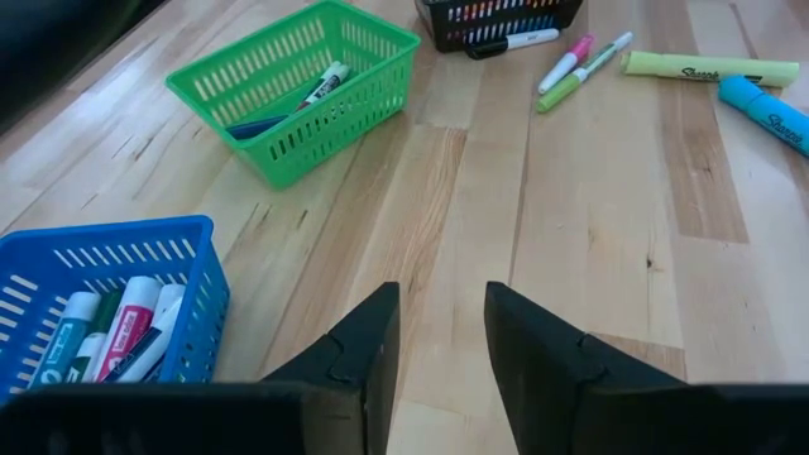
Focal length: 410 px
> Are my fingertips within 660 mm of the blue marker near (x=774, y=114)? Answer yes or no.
yes
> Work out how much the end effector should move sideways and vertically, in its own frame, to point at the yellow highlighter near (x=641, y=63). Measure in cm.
17.7 cm right, 7.1 cm up
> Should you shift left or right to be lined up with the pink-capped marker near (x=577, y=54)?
right
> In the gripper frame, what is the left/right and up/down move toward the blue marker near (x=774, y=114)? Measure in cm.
24.0 cm right, 3.6 cm up
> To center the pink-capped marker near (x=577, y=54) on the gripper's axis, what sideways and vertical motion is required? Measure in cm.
13.0 cm right, 7.8 cm up
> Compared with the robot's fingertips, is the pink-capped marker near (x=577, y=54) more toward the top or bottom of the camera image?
top
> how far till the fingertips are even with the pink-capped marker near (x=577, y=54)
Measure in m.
0.273 m
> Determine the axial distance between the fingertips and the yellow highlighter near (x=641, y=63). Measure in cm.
25.6 cm
